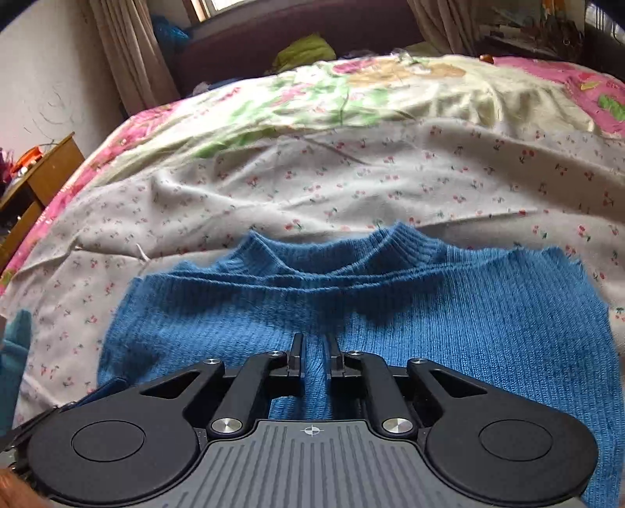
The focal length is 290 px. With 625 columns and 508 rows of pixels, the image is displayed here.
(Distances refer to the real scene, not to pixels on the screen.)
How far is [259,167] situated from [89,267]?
253mm

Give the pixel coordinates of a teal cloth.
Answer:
(16, 344)

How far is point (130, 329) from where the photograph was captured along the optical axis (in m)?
0.186

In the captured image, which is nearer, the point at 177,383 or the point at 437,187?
the point at 177,383

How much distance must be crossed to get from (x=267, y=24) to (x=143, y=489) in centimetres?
206.4

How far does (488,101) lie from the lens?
321mm

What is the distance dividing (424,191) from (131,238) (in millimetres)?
331

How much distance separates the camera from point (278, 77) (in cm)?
73.2

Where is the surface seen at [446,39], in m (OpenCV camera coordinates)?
(0.724, -1.248, 1.088)

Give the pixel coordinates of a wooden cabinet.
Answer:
(39, 176)

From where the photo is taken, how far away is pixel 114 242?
30.5 centimetres

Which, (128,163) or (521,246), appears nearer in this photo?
(521,246)

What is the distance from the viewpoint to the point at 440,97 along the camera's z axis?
354 mm

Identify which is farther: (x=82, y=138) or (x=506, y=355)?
(x=82, y=138)

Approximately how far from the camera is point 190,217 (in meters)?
0.294

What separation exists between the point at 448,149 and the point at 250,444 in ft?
1.078

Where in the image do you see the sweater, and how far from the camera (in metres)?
[449, 309], 0.156 metres

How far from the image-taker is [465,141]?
26.8 cm

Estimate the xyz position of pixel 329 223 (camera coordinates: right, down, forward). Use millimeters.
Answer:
(13, -37, 236)

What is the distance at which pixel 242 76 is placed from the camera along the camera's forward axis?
1585 mm
